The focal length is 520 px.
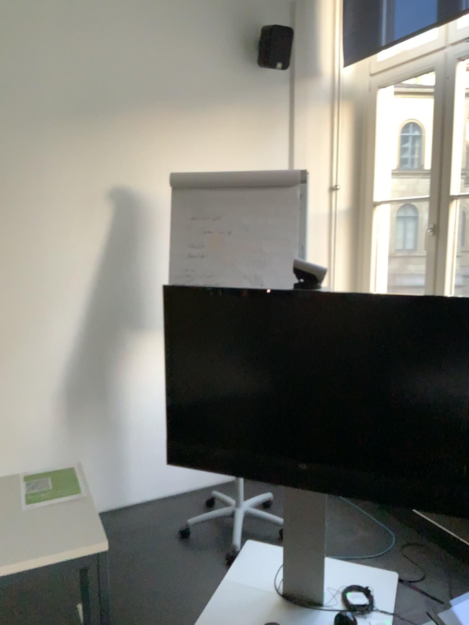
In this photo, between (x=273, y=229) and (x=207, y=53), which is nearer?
(x=273, y=229)

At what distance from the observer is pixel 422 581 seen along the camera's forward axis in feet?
8.07

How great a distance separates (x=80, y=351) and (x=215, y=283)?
34.1 inches

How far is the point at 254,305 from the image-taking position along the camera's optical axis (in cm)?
218

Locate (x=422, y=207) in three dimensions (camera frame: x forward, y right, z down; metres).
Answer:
(3.86, 1.39, -0.72)

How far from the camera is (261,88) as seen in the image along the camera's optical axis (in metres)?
3.22

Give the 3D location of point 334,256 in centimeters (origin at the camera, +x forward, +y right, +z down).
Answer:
(362, 70, -34)

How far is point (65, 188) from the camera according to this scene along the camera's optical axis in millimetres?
2783

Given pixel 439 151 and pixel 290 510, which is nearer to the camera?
pixel 290 510

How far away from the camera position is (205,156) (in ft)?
10.2

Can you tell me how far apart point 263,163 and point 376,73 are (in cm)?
93

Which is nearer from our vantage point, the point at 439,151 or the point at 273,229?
the point at 273,229

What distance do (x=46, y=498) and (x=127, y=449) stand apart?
1339mm

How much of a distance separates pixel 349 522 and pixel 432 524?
1.43 ft

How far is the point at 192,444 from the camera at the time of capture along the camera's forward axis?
7.73 ft

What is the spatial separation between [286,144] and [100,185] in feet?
4.00

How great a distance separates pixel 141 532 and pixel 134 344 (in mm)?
1035

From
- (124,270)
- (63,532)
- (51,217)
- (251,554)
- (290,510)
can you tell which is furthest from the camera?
(124,270)

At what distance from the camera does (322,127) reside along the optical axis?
3430 millimetres

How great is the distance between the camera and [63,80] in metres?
2.70

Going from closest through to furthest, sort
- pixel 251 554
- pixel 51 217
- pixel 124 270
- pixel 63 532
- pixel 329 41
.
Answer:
pixel 63 532 < pixel 251 554 < pixel 51 217 < pixel 124 270 < pixel 329 41

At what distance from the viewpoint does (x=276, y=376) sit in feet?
7.17

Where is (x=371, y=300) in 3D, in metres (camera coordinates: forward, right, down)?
(2.01, 0.53, -0.02)
